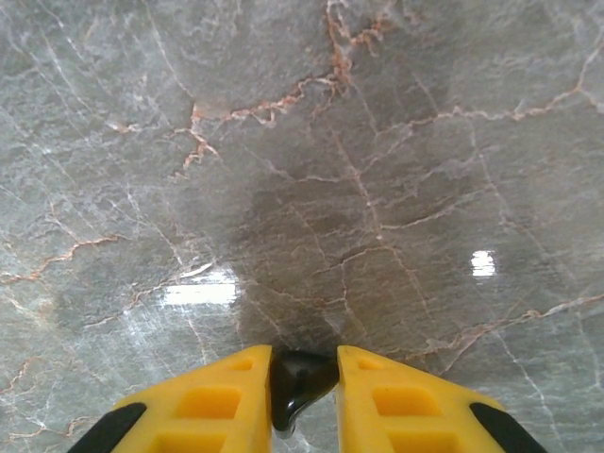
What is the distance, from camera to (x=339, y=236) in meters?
0.078

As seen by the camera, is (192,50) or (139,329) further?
(139,329)

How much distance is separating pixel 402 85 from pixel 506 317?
5.5 cm

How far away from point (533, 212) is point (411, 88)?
1.33 inches

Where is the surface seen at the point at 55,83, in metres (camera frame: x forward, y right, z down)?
(0.074, -0.050, -0.028)

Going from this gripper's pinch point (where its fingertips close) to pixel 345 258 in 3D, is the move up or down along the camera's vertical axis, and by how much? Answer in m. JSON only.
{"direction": "up", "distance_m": 0.028}

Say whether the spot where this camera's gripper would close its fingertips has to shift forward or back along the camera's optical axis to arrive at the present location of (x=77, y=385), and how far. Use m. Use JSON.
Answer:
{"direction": "forward", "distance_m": 0.018}

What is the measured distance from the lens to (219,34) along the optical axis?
0.065 m

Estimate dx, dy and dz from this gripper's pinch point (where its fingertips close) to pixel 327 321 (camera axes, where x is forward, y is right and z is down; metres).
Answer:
(-0.006, 0.005, -0.012)

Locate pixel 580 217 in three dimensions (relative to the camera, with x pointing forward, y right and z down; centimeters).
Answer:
(6.9, 5.2, -0.1)

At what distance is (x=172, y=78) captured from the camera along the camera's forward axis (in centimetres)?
7.0

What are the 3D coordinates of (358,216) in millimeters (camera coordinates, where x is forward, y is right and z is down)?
(76, 11, -1)

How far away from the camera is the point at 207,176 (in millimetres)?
77

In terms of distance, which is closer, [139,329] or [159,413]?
[159,413]

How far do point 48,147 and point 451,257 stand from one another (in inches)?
3.53

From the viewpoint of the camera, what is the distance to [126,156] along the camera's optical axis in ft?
0.255

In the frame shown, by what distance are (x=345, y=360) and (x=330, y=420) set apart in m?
0.033

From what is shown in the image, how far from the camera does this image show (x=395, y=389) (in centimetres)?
7.0

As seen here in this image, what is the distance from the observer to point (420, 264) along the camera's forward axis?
7.8 centimetres

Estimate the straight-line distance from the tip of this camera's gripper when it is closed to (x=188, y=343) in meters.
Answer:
0.032

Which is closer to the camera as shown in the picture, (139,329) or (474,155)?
(474,155)

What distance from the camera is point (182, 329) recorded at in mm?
96

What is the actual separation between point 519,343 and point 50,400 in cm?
13.7

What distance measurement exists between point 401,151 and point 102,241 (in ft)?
0.235

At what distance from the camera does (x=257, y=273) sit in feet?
0.279
